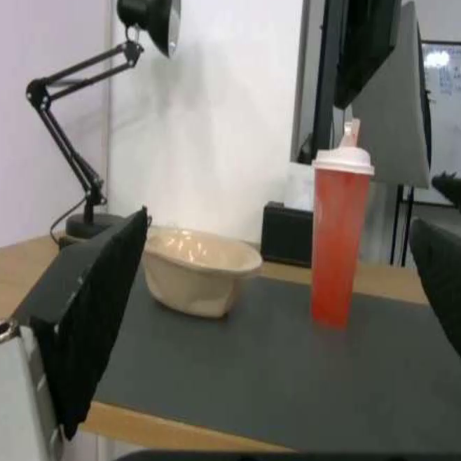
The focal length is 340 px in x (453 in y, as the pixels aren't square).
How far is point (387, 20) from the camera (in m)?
0.805
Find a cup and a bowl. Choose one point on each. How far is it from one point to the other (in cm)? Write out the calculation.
Cup: at (343, 170), depth ≈ 44.5 cm
Bowl: at (196, 270), depth ≈ 43.0 cm
Difference in the image plane ≈ 21.4 cm
Depth difference = 44.5 - 43.0 = 1.5 cm
Total distance = sqrt(difference in the image plane^2 + depth difference^2) = sqrt(21.4^2 + 1.5^2) = 21.5 cm
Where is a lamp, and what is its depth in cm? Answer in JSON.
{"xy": [157, 14], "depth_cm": 74.7}
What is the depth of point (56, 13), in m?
0.945
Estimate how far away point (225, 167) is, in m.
0.942
